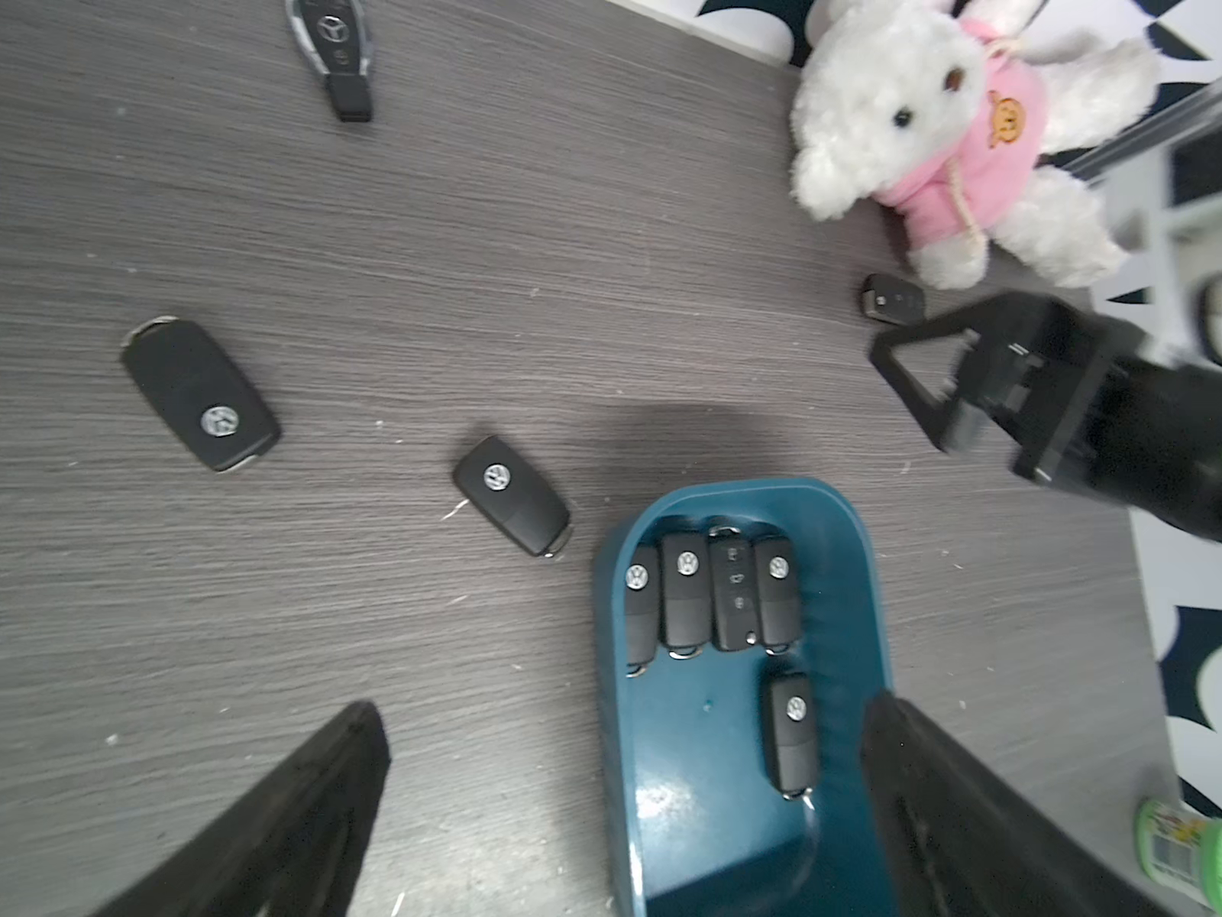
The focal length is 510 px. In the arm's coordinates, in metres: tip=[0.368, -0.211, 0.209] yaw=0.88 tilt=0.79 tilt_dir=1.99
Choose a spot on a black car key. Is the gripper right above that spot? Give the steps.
Black car key: at (189, 380)
Where the gripper would land: (466, 624)
Offset right in the image ≈ -0.126 m
Offset up in the image ≈ 0.102 m
Image right, in the arm's axes = (cos(yaw), sin(yaw)) = (cos(0.88), sin(0.88)) = (0.637, 0.771)
Image up, in the arm's axes = (-sin(yaw), cos(yaw)) = (-0.771, 0.637)
Move = offset right * image right + offset up * image up = -0.126 * (0.637, 0.771) + 0.102 * (-0.771, 0.637) = (-0.159, -0.032) m
Goal = tip + move = (0.368, -0.211) + (-0.159, -0.032) = (0.209, -0.243) m
Length of the move = sqrt((-0.159)^2 + (-0.032)^2) = 0.162 m
Lined up (within 0.02 m)? 0.162 >= 0.02, so no
